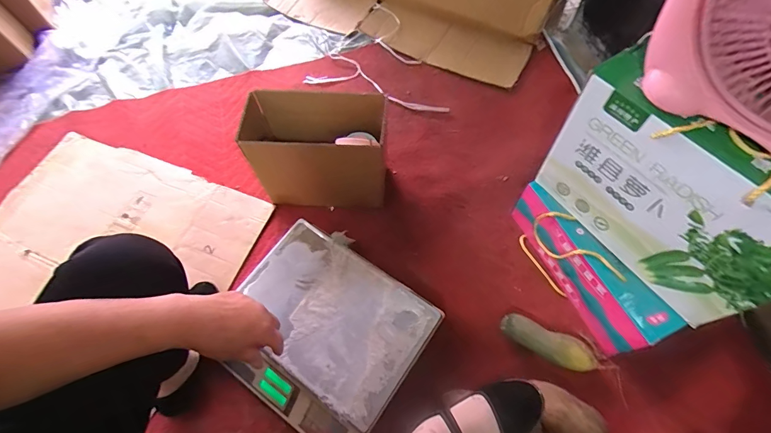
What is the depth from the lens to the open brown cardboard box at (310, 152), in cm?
81.7
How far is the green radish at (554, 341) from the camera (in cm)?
71.5
